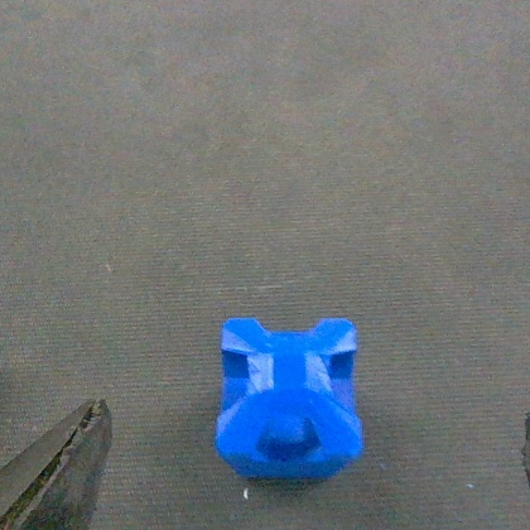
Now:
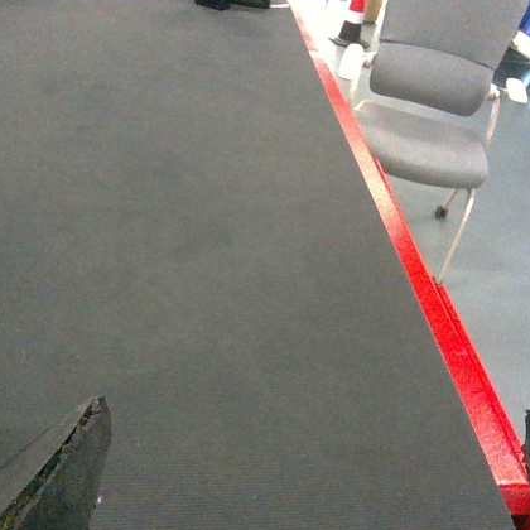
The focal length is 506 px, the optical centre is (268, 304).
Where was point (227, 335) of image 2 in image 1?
[394, 217]
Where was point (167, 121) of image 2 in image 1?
out of view
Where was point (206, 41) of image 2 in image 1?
out of view
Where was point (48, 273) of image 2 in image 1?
[123, 136]
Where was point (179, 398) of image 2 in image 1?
hidden
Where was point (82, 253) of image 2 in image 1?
[165, 98]
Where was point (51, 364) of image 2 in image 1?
[147, 282]
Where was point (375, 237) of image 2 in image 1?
out of view
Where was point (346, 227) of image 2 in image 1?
out of view
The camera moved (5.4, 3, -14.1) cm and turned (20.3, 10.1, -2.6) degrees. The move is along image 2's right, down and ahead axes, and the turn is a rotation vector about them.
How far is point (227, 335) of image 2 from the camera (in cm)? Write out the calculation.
Match in image 1: (394, 217)
Lens distortion: small
Corrected for the turn = (394, 217) rotated by (-20.3, -10.1, 2.6) degrees = (301, 402)
Disparity in x = 301 − 227 = 74 px
Pixels from centre = 301 − 268 = 33 px
Depth = (focal length × move right − pixels from centre × move ahead) ÷ disparity = (506 × 5.4 − 33 × (-14.1)) ÷ 74 = (2732.4 − (-465.3)) ÷ 74 = 3197.7 ÷ 74 = 43.2 cm
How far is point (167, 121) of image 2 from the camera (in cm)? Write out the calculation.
Match in image 1: out of view, so can't triangulate
Estimated depth ≈ 70.5 cm
